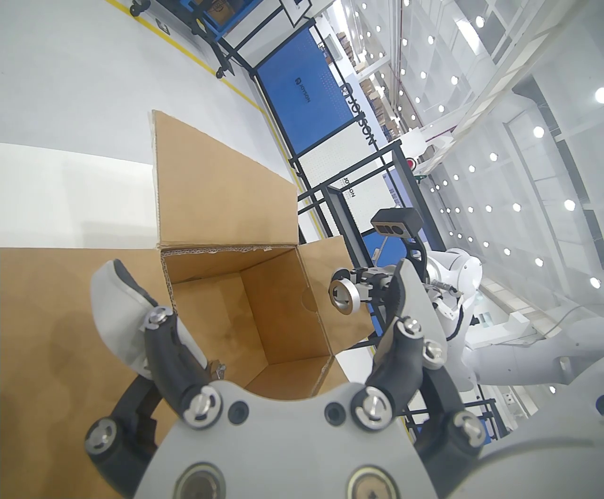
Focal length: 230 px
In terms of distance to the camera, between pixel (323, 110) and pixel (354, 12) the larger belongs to pixel (354, 12).
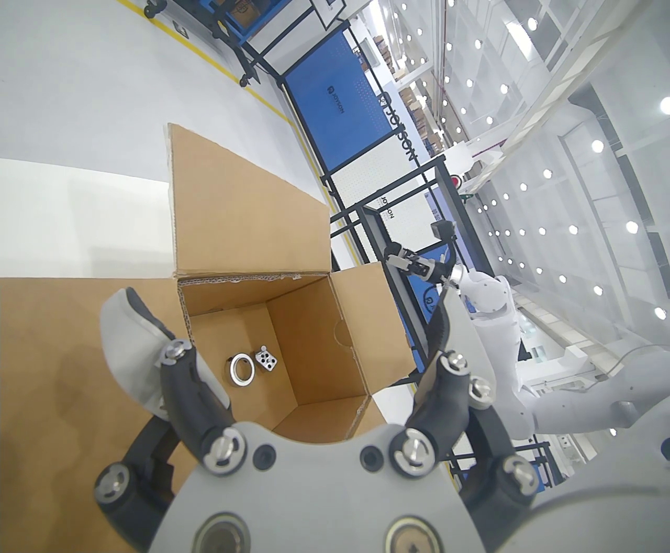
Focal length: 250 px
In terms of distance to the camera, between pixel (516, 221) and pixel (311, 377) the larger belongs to pixel (516, 221).
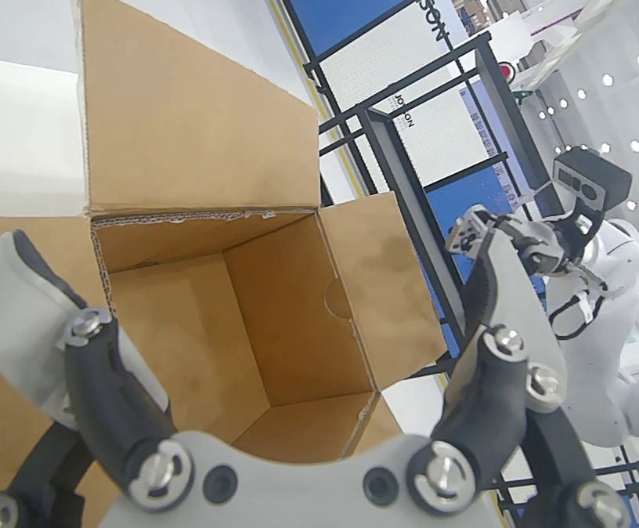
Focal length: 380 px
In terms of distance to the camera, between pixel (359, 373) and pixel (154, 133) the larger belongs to pixel (359, 373).
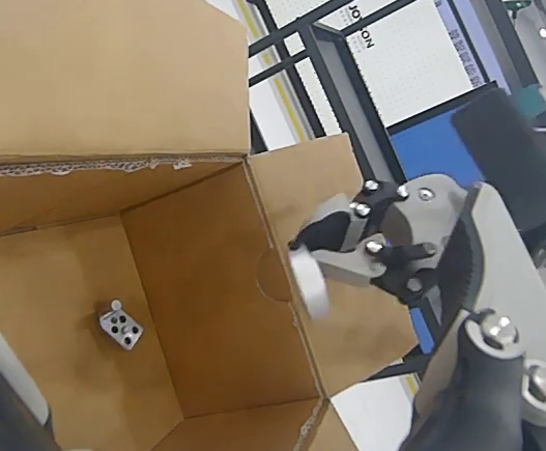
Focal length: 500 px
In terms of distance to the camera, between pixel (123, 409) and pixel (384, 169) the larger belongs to pixel (384, 169).
